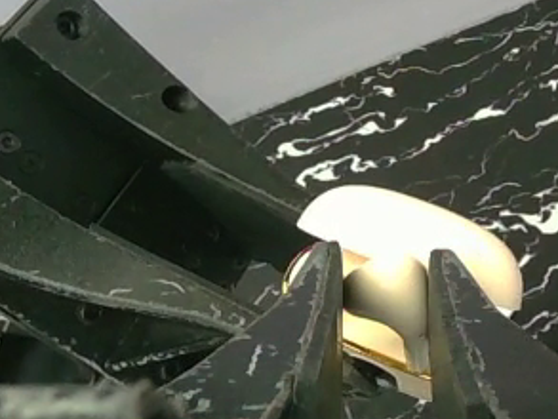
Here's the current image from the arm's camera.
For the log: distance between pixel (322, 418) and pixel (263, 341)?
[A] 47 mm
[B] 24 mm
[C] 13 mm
C
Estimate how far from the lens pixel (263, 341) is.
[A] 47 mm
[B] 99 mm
B
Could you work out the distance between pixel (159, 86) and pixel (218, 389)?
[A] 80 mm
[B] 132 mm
B
